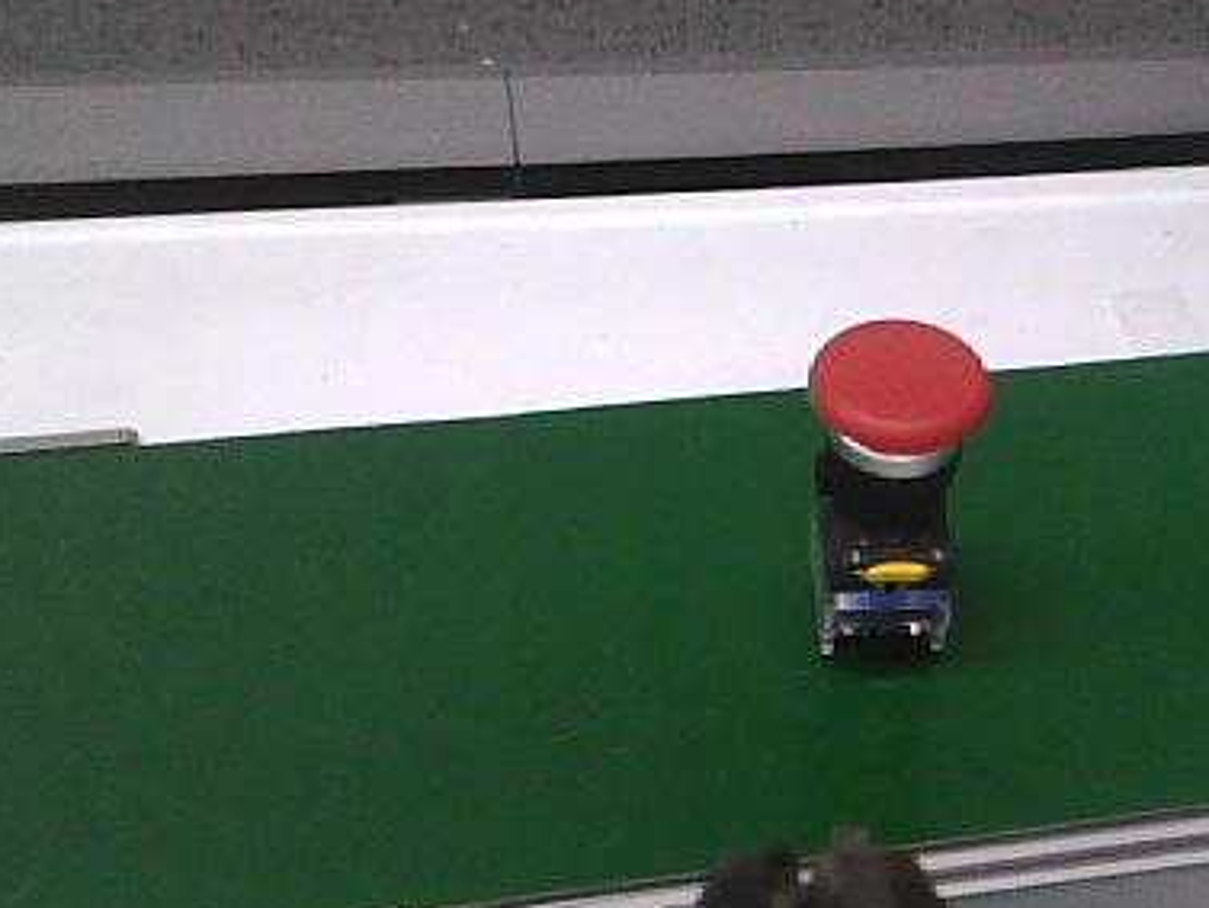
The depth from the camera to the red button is 12.6 inches.
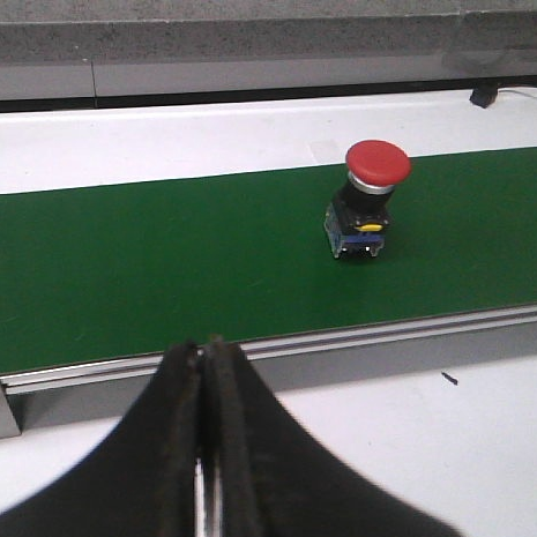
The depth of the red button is 13.0 inches.
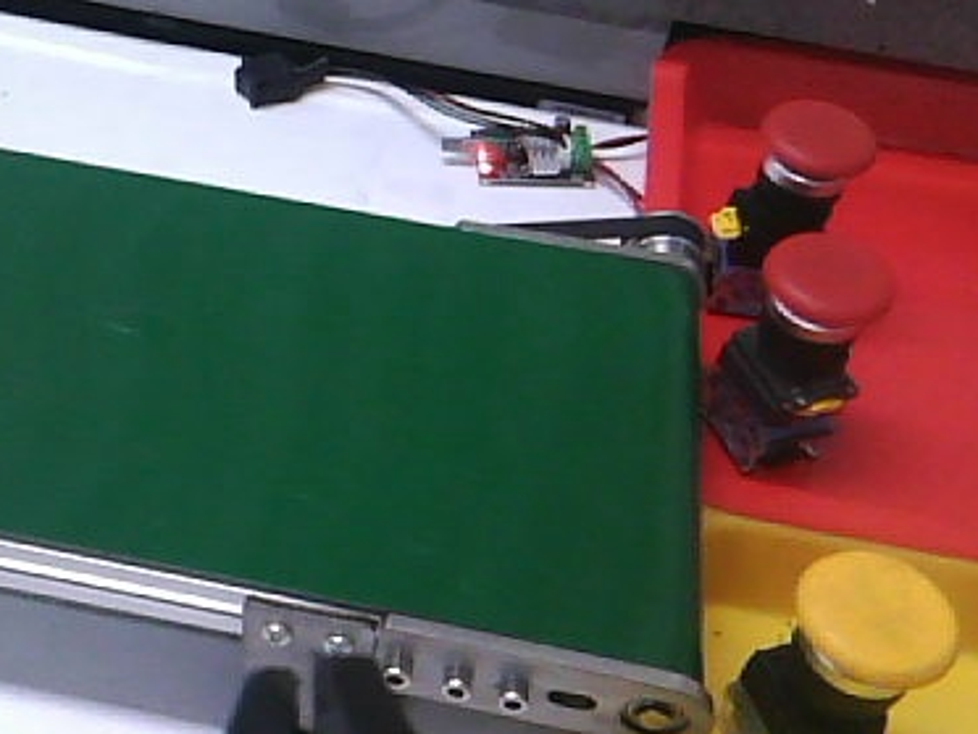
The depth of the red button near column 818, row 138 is 16.8 inches.
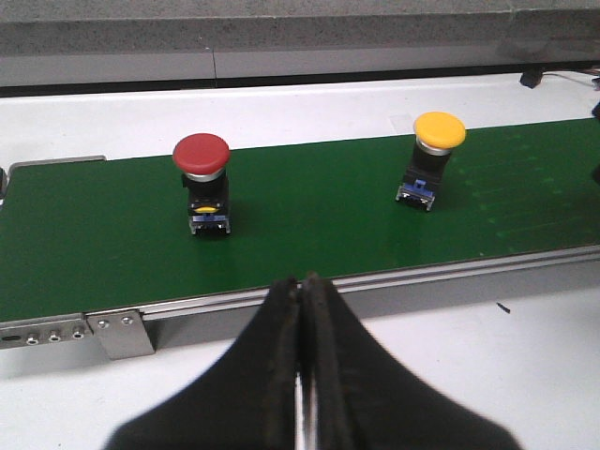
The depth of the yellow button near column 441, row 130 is 13.1 inches.
